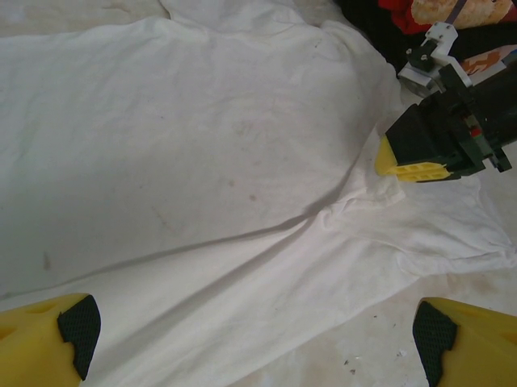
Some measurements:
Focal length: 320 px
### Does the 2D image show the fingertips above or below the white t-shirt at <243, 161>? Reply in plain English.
In the 2D image, the fingertips are below the white t-shirt at <243, 161>.

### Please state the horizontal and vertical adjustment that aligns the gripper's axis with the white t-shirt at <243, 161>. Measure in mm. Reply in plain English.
Move 12 millimetres left and 36 millimetres down.

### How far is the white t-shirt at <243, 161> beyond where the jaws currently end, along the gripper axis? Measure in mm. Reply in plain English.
Estimated 230 millimetres.

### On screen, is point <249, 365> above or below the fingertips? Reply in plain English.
Point <249, 365> appears below the fingertips in the photo.

